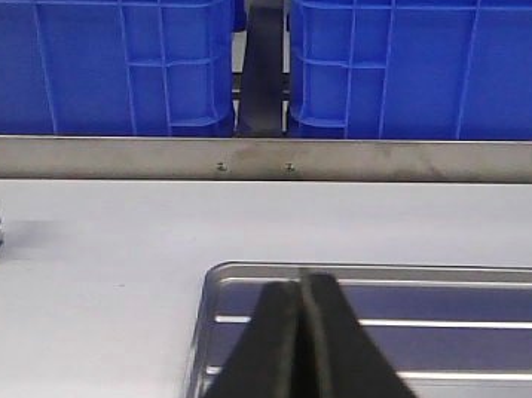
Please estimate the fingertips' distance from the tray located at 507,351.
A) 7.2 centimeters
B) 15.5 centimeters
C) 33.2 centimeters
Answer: C) 33.2 centimeters
